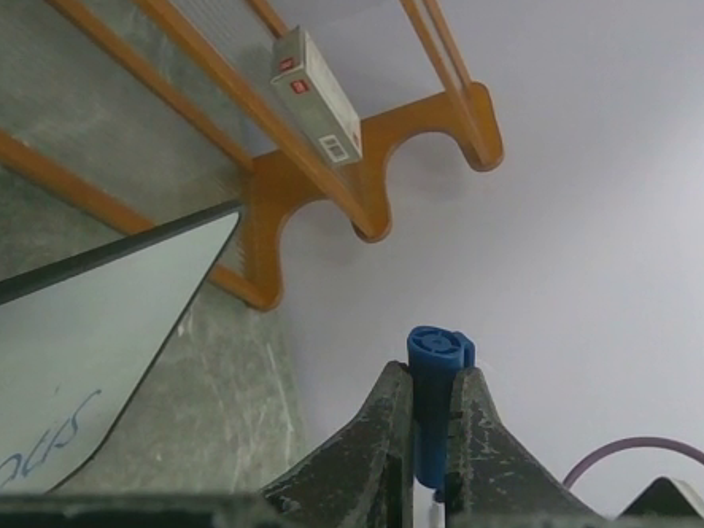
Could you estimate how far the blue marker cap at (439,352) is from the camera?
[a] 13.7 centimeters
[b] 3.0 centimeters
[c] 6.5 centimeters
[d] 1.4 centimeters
[a]
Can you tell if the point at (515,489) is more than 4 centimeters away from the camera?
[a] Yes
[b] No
[a]
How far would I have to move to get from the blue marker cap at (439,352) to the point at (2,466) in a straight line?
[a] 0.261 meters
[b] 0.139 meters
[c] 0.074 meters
[a]
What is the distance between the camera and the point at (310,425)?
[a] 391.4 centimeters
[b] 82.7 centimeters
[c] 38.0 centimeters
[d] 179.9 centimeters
[b]
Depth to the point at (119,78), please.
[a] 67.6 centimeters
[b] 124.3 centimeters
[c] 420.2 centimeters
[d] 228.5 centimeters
[a]
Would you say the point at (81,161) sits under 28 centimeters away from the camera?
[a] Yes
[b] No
[b]
